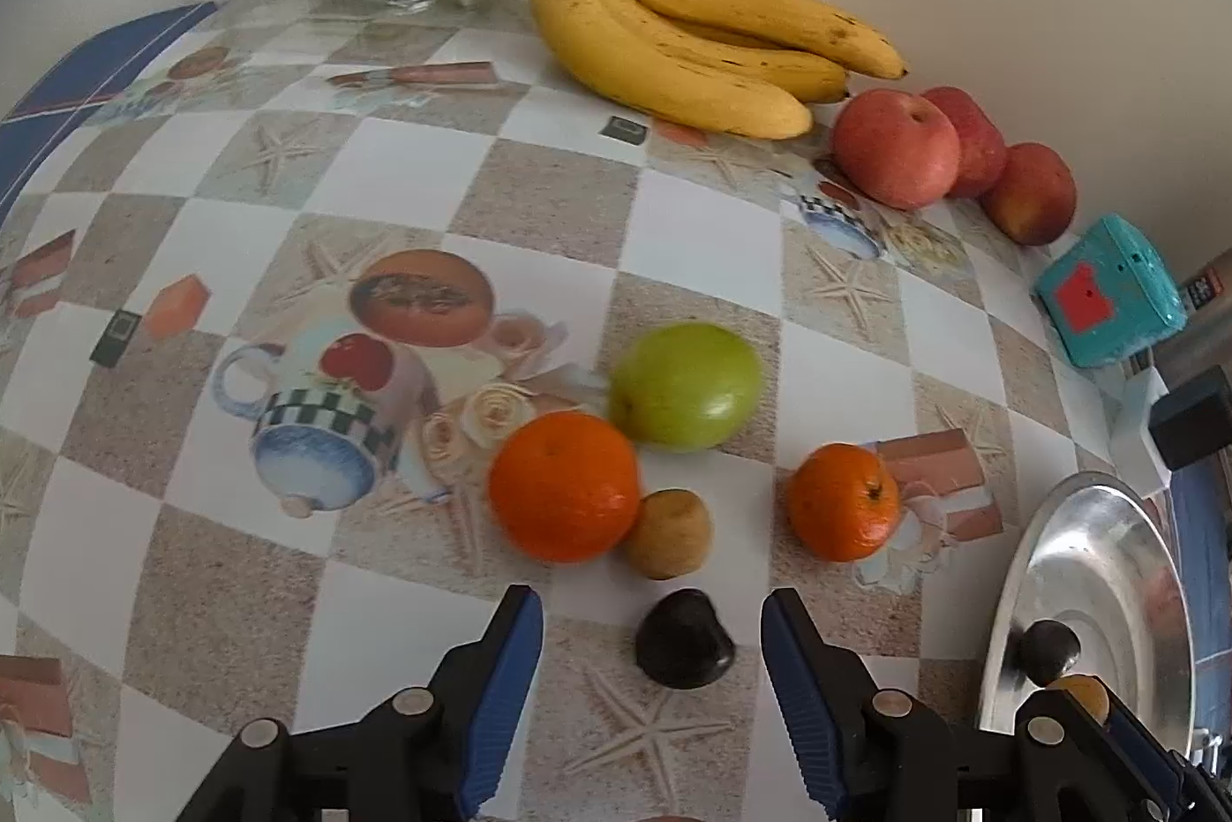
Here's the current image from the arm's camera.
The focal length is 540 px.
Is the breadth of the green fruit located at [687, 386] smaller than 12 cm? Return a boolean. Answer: true
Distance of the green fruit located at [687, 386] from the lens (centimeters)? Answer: Its depth is about 14.7 cm.
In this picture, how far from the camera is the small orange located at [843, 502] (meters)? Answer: 0.152 m or so.
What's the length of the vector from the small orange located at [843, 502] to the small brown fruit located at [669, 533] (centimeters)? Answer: approx 5.3 cm
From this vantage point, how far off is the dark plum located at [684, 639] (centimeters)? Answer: 13.4 cm from the camera.
